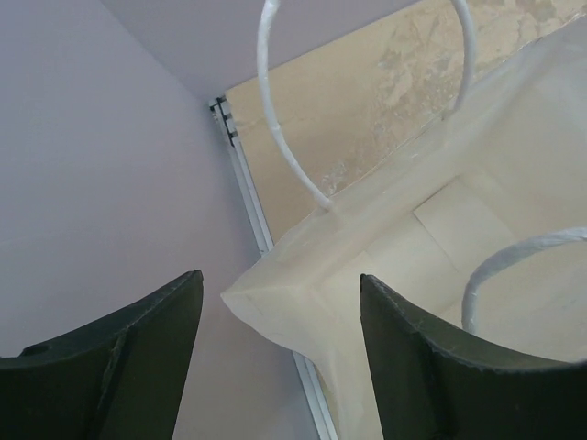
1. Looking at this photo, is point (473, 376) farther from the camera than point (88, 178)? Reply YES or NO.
NO
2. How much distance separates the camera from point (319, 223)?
17.7cm
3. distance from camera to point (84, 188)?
22.0cm
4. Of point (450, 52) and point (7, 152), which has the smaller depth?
point (7, 152)
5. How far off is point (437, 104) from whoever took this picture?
43.4cm
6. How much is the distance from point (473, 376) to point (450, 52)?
47.9cm
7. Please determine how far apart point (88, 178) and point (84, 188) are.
1.0cm
